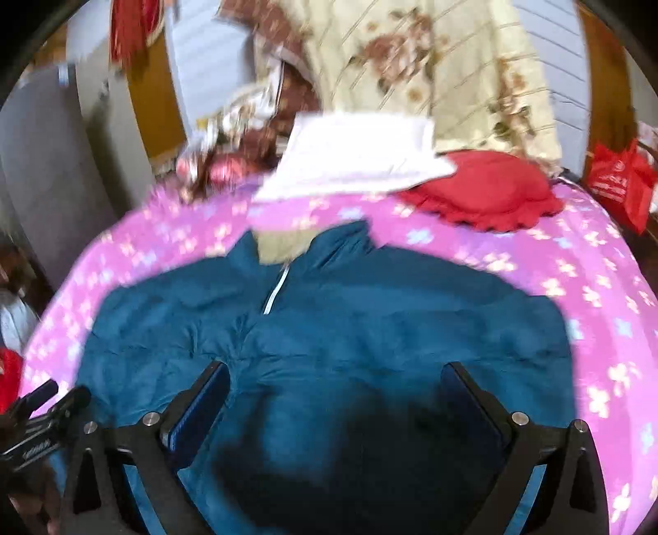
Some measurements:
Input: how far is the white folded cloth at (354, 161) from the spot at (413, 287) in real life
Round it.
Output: 36 cm
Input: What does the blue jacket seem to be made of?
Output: Padded fabric
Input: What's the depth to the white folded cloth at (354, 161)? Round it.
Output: 48 cm
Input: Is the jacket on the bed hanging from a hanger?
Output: No, it's lying flat.
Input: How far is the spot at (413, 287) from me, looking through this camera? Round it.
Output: 24 cm
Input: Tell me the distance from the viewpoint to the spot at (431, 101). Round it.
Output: 56 cm
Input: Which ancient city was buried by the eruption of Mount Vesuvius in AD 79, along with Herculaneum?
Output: Pompeii was buried by the eruption.
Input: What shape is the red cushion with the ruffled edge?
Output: It looks roughly round.
